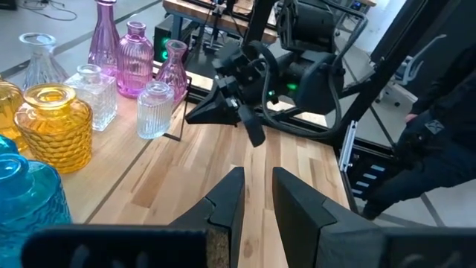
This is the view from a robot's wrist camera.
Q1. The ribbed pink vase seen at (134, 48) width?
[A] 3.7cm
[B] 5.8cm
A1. B

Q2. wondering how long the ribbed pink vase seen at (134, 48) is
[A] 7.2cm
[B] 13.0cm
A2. B

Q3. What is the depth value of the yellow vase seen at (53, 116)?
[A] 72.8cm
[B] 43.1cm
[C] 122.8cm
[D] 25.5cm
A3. D

